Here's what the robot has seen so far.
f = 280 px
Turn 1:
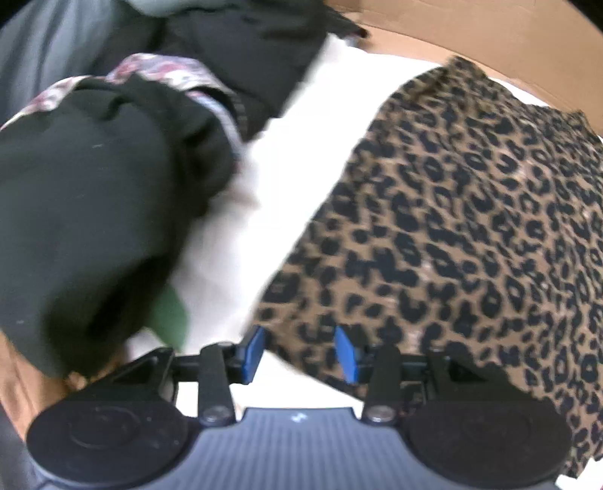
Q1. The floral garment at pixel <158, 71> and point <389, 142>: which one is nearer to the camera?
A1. floral garment at pixel <158, 71>

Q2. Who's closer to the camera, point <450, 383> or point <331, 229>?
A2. point <450, 383>

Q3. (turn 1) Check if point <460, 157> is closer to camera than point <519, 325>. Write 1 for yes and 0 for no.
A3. 0

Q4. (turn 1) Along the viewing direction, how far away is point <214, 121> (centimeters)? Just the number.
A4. 15.6

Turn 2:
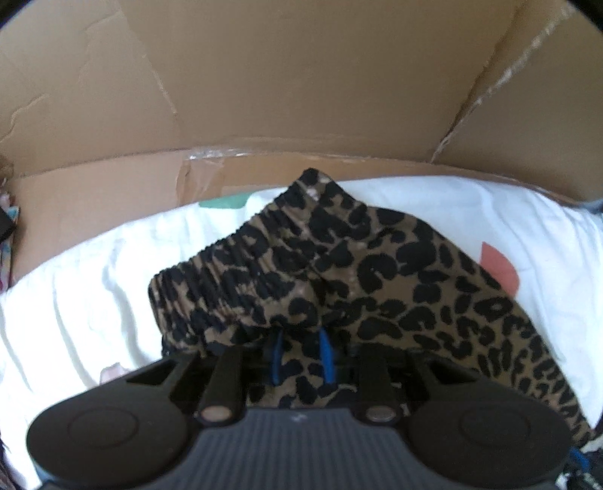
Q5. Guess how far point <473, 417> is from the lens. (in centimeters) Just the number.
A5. 4.6

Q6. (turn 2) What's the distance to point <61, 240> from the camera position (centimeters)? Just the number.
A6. 25.4

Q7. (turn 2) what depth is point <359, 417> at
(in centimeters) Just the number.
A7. 5.3

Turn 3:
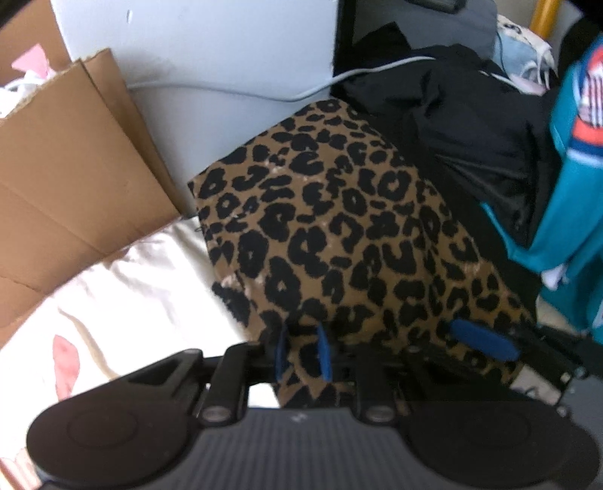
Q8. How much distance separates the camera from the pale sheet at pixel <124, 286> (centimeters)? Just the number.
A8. 23.9

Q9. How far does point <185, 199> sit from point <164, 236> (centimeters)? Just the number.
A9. 4.7

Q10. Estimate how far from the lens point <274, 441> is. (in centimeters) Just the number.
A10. 4.9

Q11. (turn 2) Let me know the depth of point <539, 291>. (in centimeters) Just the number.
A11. 16.1

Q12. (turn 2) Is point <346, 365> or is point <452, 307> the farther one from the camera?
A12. point <452, 307>

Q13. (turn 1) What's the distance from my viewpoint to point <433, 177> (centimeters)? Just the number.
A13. 19.8

